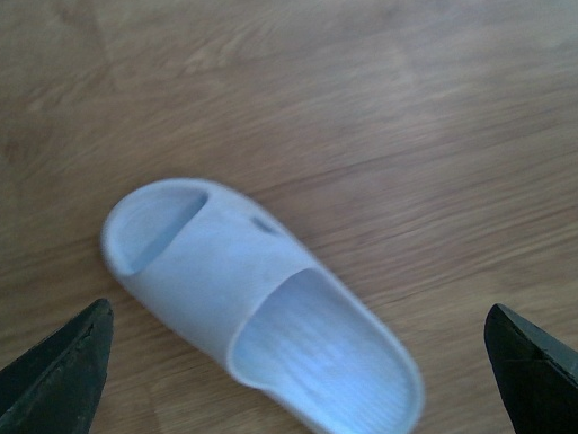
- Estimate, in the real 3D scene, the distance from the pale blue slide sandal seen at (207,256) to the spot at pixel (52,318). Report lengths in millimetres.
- Roughly 130mm
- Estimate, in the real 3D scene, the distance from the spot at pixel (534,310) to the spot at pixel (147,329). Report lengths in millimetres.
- Roughly 307mm
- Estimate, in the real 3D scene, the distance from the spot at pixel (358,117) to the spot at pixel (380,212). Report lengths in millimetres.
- Roughly 89mm
